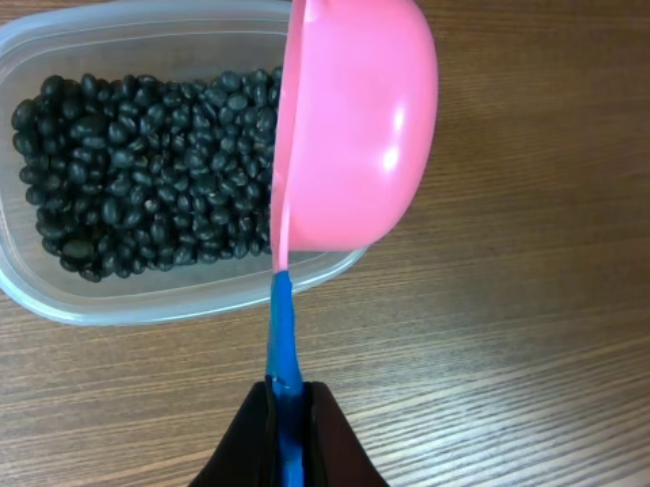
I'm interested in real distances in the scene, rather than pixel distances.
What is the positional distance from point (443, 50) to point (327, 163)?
0.216 m

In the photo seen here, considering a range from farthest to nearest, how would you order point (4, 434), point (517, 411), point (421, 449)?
1. point (517, 411)
2. point (421, 449)
3. point (4, 434)

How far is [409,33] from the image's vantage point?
3.92 inches

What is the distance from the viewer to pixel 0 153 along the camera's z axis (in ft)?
0.510

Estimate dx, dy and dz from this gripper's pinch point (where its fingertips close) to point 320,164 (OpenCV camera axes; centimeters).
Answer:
(0.6, -5.3, 0.7)

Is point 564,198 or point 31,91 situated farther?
point 564,198

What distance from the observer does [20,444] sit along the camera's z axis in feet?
0.717

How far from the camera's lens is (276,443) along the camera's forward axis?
0.078 meters

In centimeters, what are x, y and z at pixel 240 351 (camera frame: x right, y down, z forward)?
(-5.0, 6.2, 25.2)

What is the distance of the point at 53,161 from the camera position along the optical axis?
0.179 metres

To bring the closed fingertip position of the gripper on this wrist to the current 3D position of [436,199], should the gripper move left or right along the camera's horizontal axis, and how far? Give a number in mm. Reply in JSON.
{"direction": "right", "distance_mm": 78}

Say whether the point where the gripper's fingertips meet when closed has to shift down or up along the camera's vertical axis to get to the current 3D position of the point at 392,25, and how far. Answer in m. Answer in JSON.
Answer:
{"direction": "up", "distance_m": 0.083}

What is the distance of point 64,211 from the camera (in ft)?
0.592

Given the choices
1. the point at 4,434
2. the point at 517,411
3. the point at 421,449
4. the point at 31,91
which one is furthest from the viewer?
the point at 517,411

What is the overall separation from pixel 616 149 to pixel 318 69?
0.312 meters

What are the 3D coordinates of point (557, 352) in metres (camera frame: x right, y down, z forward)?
(0.165, 0.078, 0.325)

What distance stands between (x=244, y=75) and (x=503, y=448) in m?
0.299

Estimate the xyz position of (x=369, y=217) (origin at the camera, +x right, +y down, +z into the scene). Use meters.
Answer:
(0.011, -0.007, 0.111)

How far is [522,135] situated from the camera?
301mm

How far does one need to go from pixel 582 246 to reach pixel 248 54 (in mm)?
265

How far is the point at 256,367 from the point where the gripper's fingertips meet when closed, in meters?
0.169

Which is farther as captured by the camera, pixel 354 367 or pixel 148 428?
pixel 354 367

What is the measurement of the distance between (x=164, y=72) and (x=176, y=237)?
0.261ft

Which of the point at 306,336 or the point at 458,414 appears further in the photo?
the point at 458,414

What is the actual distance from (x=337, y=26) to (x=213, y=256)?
5.48 inches

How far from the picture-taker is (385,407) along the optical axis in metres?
0.285

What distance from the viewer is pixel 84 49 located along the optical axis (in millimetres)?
162
